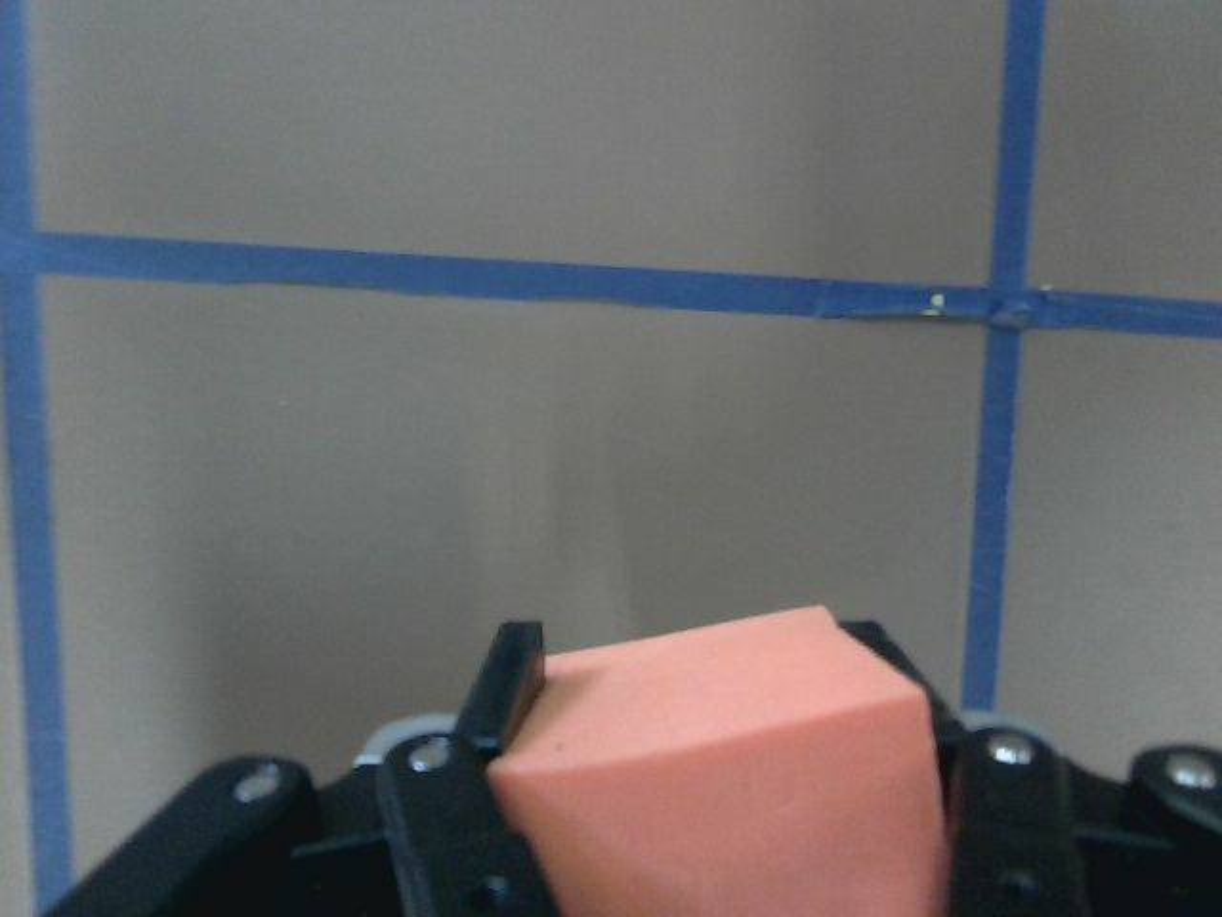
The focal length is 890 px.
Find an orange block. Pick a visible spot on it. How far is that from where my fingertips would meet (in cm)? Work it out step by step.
Where the fingertips would meet: pixel (690, 672), depth ≈ 15.9 cm
Orange block: pixel (739, 768), depth ≈ 11.1 cm
Forward = object depth − fingertip depth = 11.1 − 15.9 = -4.8 cm
Right of the fingertips ≈ 0.3 cm
Down from the fingertips ≈ 0.0 cm
Distance = √(forward² + right² + down²) = √((-4.8)² + 0.3² + 0.0²) = 4.8 cm
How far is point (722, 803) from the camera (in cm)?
10.9
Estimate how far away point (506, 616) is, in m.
0.231
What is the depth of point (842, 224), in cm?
22.9
